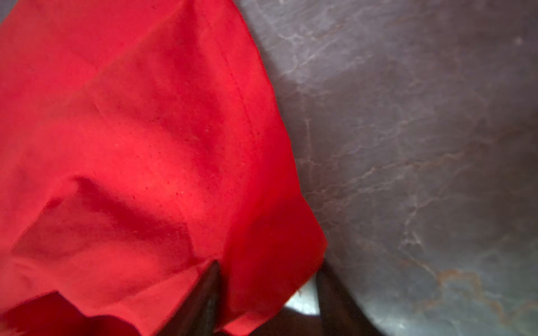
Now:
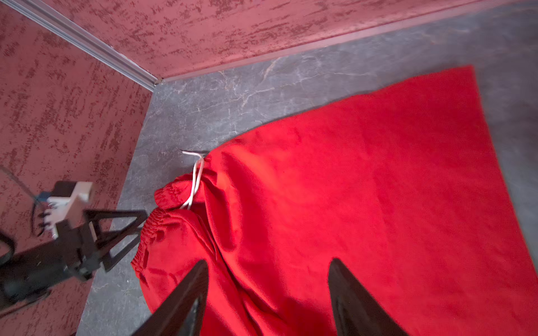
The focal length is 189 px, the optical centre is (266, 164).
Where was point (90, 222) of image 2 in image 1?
out of view
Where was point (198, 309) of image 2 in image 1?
on the gripper
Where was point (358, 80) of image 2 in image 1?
out of view
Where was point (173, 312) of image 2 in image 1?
on the gripper
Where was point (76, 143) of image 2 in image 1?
out of view
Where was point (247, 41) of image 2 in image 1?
out of view
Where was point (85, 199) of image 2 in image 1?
out of view
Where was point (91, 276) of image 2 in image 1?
out of view
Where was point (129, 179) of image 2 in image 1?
out of view
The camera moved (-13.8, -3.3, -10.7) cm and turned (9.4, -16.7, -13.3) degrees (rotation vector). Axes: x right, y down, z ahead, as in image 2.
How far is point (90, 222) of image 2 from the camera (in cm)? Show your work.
In image 1: out of view, so can't triangulate
Depth ≈ 26.7 cm
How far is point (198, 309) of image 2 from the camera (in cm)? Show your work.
In image 1: it moves with the camera, so can't triangulate
Depth ≈ 8.4 cm
